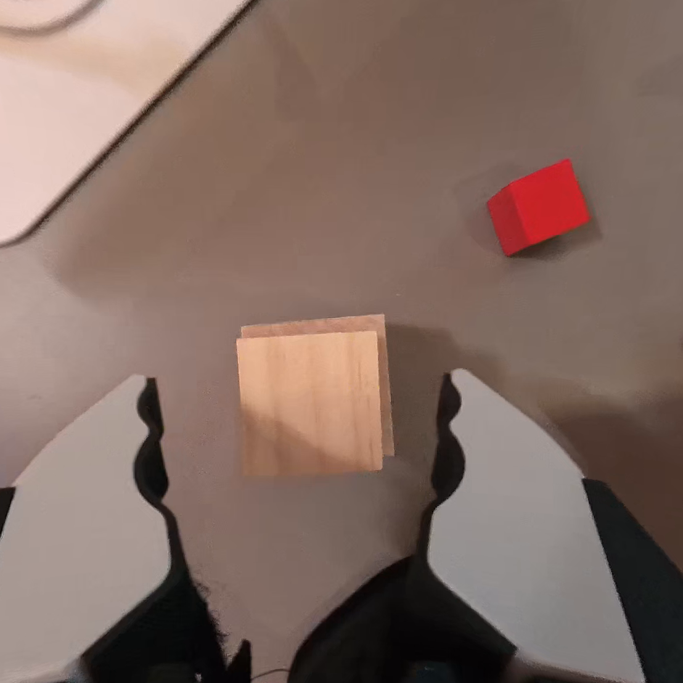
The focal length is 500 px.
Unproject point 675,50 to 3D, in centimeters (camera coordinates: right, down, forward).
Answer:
(13.6, -11.6, 23.7)

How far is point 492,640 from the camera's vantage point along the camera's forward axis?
0.061m

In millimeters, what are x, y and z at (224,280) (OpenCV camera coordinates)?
(-53, -25, 223)

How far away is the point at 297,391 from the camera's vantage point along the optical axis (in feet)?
0.453

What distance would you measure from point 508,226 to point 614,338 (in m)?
0.072

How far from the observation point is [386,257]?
0.228m

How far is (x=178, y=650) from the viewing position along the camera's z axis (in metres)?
0.070

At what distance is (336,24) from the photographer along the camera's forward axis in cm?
22.9

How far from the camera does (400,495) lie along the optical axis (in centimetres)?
22.5

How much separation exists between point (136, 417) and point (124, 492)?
23mm

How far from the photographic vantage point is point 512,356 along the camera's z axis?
0.230 metres

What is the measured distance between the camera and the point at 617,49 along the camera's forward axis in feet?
0.774

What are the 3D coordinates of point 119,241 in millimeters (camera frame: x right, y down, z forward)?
(-100, -42, 220)

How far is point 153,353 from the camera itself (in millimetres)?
220
